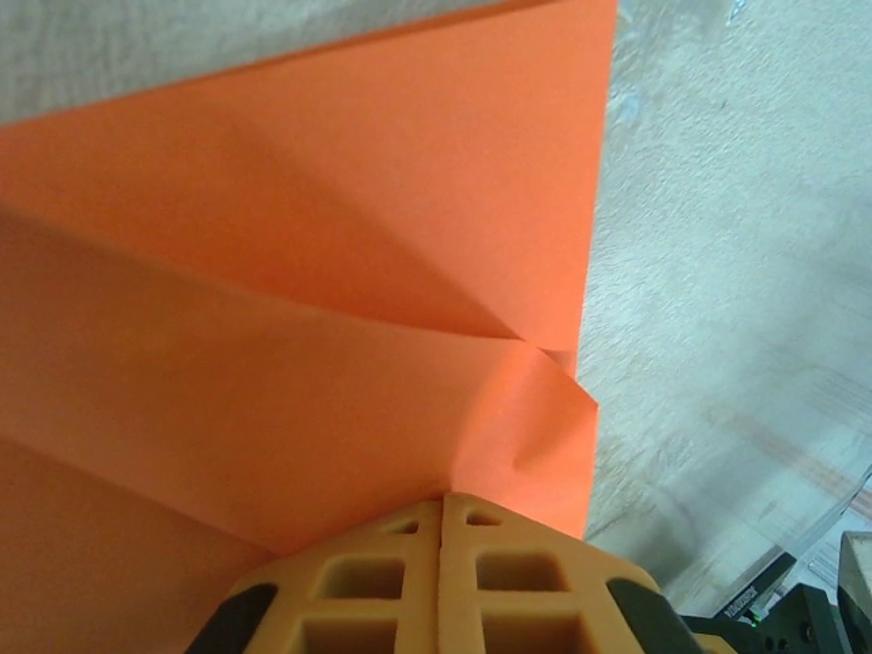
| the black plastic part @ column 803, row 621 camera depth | 18.2 centimetres |
